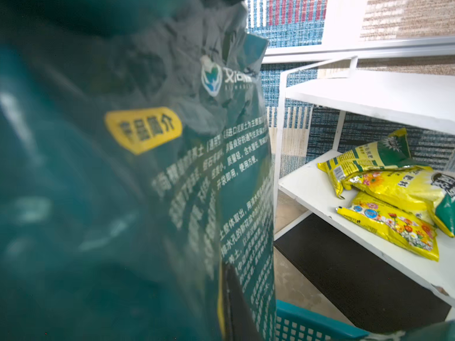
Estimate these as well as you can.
Is the yellow fertilizer bag at 394,225 too wide for a parallel gripper with a 2.4 centimetres stroke?
A. No B. Yes
B.

Considering only the image's vertical axis, to reach the yellow fertilizer bag at 394,225, which way does the barcode need to move?
A. down B. up
A.

with the blue basket at 300,325 as reference, is the yellow fertilizer bag at 394,225 up or down in the image
A. down B. up
B.

Looking at this image, is the blue basket at 300,325 placed to the right or the left of the yellow fertilizer bag at 394,225?
A. left B. right
A.

